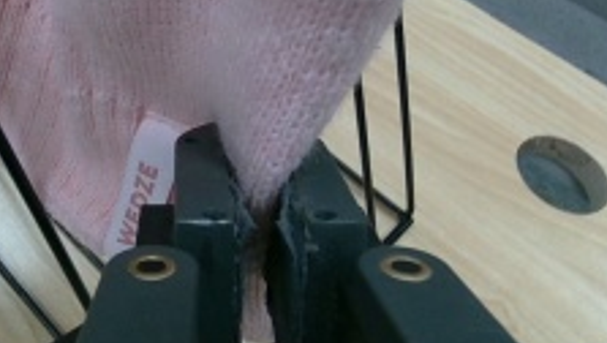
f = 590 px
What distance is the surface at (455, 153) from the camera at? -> 13.2 in
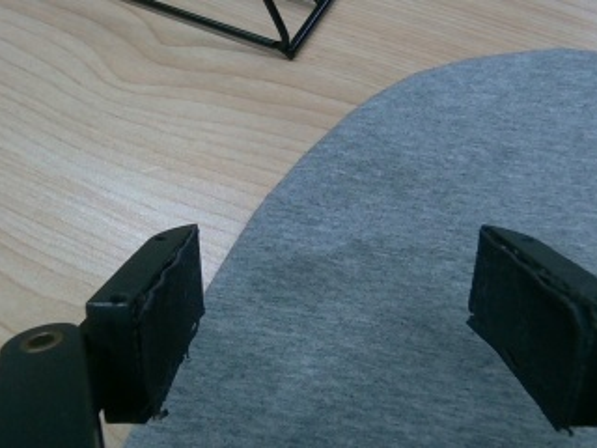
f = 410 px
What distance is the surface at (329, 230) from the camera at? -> 5.1 in
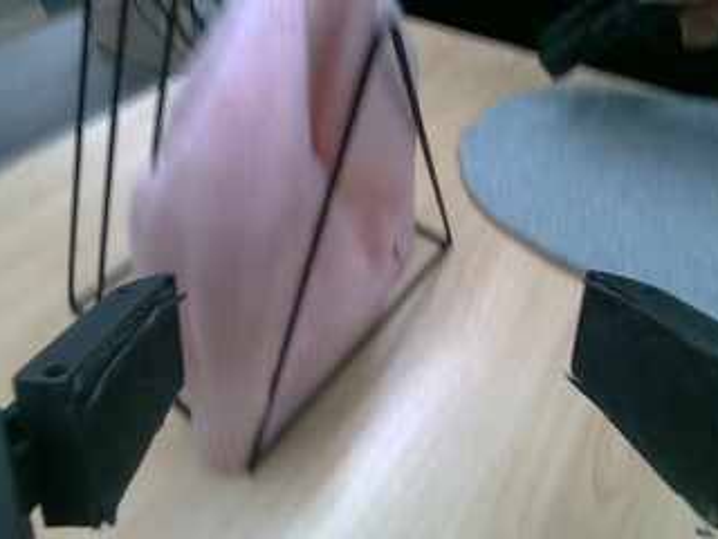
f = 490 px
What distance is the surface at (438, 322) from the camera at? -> 11.5 in
